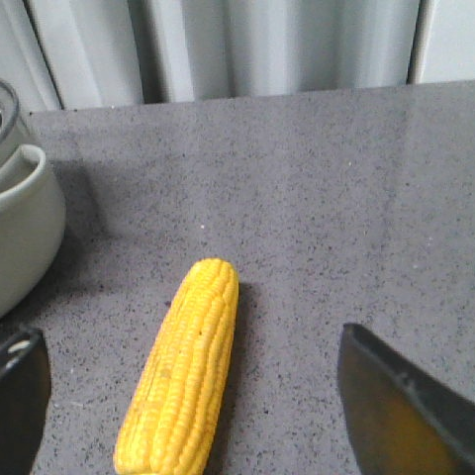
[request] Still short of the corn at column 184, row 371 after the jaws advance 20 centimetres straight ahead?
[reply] No
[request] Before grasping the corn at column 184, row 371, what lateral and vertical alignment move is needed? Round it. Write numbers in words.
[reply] Left: zero centimetres / down: ten centimetres
